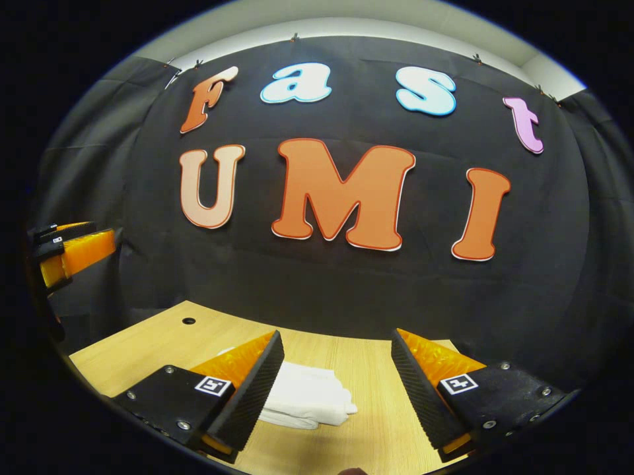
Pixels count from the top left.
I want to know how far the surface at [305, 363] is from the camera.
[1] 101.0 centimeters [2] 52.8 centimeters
2

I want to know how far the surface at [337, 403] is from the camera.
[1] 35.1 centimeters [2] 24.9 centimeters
1

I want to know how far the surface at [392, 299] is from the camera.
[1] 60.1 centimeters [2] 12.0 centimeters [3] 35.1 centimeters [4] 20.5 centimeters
1

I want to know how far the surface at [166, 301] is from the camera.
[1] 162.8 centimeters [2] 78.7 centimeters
2

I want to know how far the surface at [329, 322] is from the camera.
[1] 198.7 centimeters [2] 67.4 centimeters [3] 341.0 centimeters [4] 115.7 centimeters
2

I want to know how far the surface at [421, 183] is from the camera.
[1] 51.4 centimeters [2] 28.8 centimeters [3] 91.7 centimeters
1

